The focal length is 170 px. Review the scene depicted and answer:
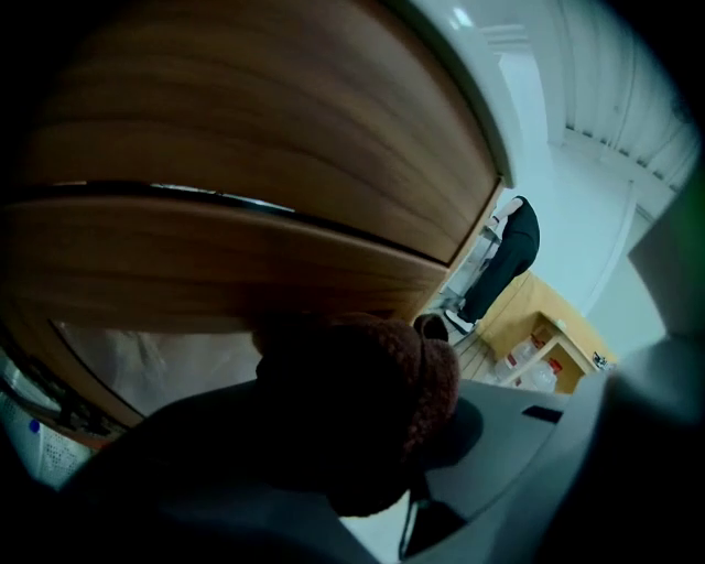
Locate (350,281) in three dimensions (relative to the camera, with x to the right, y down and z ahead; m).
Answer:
(-0.001, -0.002, 0.093)

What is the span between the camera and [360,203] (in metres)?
0.073

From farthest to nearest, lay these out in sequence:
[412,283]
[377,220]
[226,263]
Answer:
[412,283] → [377,220] → [226,263]

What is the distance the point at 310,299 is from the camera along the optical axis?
88 mm

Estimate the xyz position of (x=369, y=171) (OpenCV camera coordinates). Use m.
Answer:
(0.007, -0.050, 0.065)

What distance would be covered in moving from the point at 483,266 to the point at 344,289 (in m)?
2.015

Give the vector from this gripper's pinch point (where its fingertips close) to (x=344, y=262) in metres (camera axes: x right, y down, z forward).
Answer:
(-0.012, -0.064, -0.026)

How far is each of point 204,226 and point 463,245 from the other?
159 mm

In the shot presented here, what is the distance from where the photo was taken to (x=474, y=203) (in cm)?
10.2

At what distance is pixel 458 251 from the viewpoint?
0.393ft

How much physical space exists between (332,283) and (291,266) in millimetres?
24

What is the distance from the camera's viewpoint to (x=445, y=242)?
4.33 inches

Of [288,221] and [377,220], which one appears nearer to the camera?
[288,221]

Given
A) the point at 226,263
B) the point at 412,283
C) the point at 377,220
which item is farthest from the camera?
the point at 412,283

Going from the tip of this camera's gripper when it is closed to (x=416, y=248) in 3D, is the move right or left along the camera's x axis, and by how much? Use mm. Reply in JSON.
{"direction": "right", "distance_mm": 33}

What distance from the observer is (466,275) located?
5.248 feet

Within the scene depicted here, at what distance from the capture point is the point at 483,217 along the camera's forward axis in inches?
4.42

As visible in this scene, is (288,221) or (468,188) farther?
(468,188)

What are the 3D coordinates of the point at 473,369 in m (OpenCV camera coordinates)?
(0.955, 0.680, 1.070)

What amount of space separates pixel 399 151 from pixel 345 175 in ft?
0.097

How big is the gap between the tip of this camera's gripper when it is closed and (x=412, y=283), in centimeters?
6.3

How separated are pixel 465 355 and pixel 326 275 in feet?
5.131

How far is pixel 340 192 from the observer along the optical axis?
66 millimetres

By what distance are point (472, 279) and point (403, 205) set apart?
6.565 ft

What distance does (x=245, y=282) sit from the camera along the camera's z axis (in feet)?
0.222

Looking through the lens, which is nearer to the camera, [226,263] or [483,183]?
[226,263]
